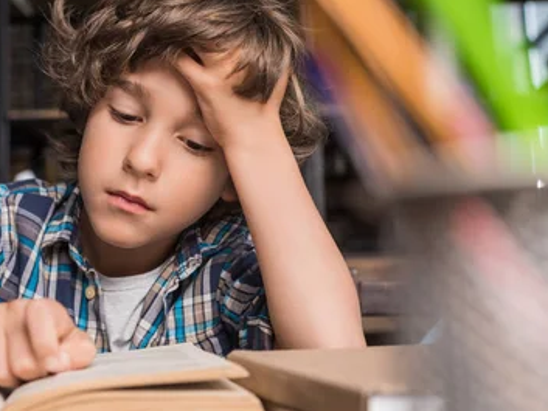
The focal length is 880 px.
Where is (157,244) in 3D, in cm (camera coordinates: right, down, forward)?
(-13, 4, 101)

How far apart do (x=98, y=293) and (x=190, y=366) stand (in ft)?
1.95

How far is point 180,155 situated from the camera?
0.87 meters

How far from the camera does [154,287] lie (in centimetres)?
99

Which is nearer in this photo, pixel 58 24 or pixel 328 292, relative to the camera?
pixel 328 292

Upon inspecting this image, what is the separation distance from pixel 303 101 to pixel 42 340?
0.75 metres

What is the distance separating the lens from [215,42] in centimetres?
93

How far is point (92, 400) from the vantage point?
40cm

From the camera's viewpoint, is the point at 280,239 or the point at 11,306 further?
the point at 280,239

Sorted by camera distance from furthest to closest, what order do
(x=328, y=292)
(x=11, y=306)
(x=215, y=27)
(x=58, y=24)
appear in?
1. (x=58, y=24)
2. (x=215, y=27)
3. (x=328, y=292)
4. (x=11, y=306)

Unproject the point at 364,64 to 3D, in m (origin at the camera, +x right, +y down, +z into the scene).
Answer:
(0.02, -0.03, 0.21)

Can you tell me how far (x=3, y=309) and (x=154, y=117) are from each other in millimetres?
391

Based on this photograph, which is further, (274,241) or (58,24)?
(58,24)

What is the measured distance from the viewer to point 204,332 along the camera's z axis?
3.25ft

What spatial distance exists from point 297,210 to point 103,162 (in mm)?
196

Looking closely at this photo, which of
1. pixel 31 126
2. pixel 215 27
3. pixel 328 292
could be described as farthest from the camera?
pixel 31 126

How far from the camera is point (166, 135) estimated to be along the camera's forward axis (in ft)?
2.85

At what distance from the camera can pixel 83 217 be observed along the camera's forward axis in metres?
1.05

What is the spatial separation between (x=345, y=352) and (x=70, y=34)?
2.79ft

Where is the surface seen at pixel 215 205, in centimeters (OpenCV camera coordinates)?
(-7, 0, 107)

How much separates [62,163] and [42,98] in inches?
68.3

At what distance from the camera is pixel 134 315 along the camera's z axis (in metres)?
1.00

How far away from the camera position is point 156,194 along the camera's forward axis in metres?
0.86
